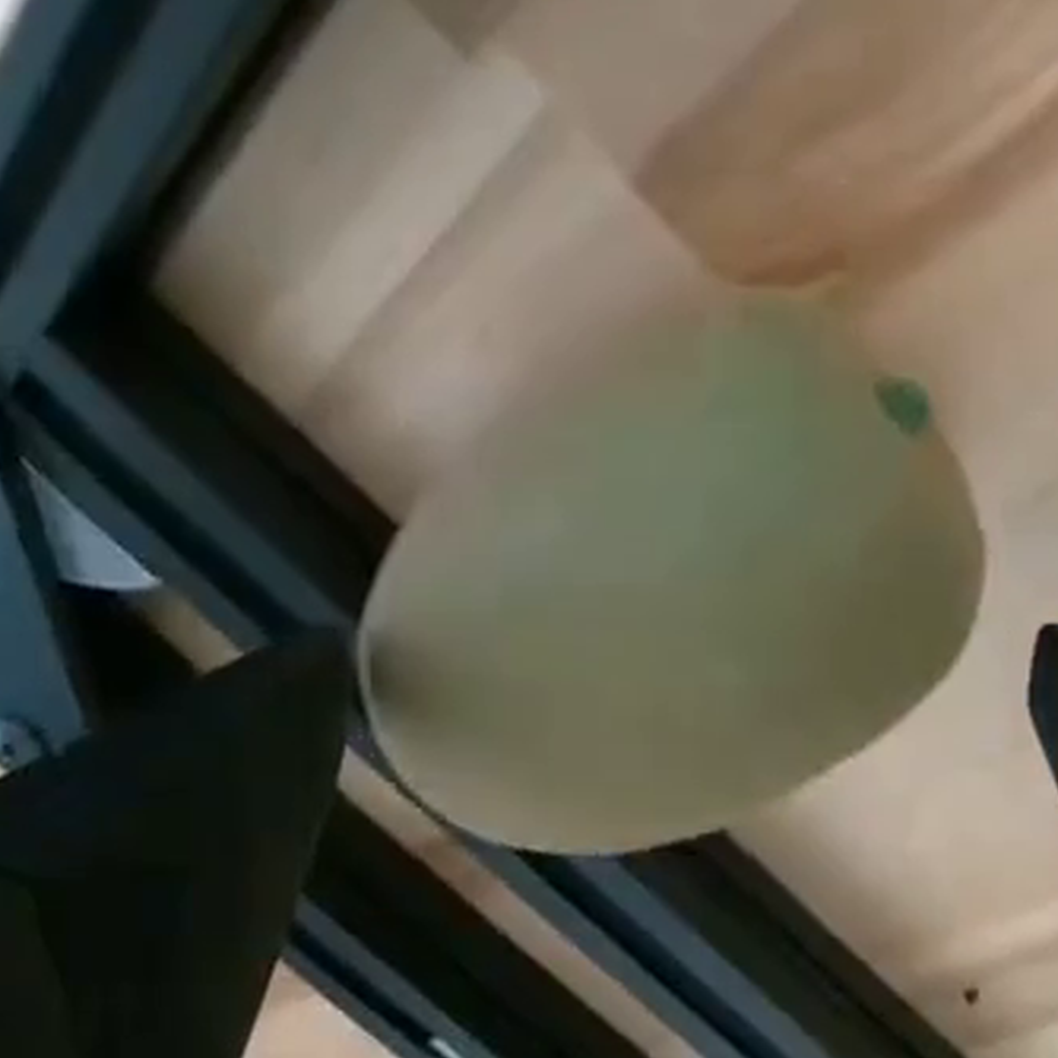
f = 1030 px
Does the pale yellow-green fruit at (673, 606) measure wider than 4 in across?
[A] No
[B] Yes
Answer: [A]
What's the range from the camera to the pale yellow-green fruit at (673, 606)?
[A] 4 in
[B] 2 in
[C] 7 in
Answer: [A]
